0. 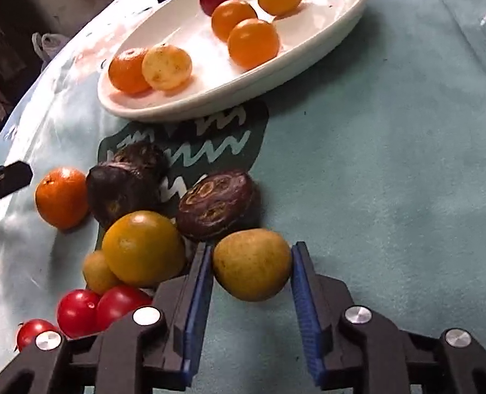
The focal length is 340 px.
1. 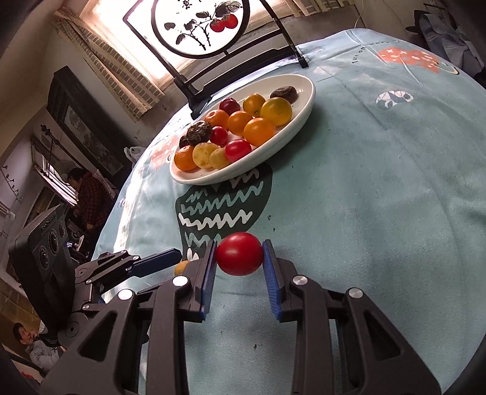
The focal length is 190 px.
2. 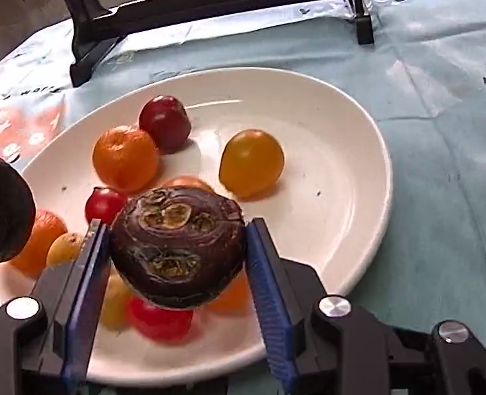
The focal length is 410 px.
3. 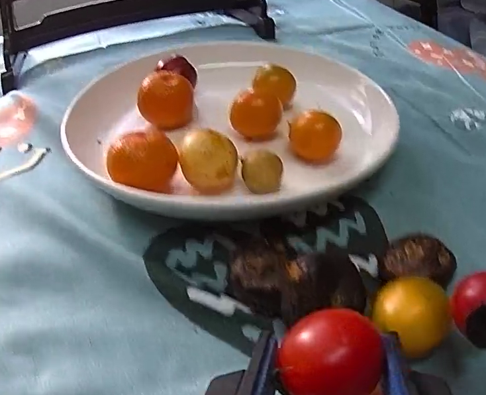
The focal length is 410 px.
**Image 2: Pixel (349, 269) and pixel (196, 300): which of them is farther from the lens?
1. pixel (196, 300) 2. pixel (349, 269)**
2

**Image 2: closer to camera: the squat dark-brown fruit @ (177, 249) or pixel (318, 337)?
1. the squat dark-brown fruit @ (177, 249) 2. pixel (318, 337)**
2

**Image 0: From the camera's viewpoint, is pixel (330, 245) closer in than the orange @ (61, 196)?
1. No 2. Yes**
2

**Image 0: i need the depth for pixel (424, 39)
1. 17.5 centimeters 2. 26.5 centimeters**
1

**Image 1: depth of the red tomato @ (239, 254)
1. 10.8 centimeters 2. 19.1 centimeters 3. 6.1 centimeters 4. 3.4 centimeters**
1

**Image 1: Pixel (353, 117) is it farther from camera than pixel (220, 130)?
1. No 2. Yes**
1

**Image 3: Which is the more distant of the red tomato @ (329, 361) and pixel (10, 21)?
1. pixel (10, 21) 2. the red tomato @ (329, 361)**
1

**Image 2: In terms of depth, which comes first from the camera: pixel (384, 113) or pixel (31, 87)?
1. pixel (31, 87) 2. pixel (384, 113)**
2

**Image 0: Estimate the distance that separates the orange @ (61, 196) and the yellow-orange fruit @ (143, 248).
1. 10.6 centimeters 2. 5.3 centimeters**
1

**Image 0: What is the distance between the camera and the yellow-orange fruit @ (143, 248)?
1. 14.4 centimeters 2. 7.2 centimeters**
1

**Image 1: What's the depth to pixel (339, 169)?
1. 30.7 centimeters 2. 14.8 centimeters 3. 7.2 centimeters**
2

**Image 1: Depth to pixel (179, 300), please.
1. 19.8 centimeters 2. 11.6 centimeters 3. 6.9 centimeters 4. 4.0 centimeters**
3

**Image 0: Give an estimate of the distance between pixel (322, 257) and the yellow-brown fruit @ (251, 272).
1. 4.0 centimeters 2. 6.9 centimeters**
1

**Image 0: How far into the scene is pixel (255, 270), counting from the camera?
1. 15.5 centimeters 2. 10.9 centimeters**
2

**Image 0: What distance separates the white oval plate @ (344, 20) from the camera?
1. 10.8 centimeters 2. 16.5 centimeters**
2

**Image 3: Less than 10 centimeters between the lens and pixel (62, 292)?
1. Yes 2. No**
2

